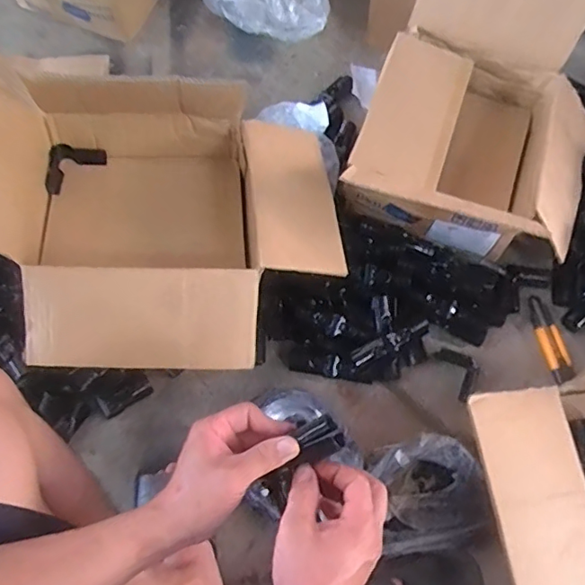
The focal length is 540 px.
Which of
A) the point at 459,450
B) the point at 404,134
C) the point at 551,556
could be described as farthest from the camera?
the point at 404,134

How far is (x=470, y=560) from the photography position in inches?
29.40

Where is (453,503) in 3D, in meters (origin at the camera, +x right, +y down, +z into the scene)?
(0.218, 0.289, 0.763)

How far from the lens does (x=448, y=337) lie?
86.9 centimetres

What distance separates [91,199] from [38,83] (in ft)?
0.607

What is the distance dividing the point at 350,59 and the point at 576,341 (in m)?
0.672

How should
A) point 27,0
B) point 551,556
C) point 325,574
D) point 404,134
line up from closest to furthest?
point 325,574 < point 551,556 < point 404,134 < point 27,0

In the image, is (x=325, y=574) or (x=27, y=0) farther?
(x=27, y=0)

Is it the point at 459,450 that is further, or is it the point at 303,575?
the point at 459,450

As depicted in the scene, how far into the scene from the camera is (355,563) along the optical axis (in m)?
0.420

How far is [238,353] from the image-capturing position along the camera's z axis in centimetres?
72.7

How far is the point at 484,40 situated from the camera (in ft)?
3.075

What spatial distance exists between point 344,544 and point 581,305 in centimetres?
64.8

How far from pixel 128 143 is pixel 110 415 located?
1.422 ft

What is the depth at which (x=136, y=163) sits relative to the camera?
2.901ft

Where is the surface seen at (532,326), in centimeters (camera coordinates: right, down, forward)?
(38.4, 5.5, 90.7)

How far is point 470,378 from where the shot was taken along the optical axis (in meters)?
0.850

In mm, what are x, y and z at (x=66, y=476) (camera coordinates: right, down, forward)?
(-225, 184, 523)

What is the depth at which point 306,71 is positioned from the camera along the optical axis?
108.4 cm

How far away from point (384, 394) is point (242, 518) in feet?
0.910

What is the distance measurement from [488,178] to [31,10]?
1.053 m

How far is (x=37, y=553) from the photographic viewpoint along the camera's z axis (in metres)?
0.421
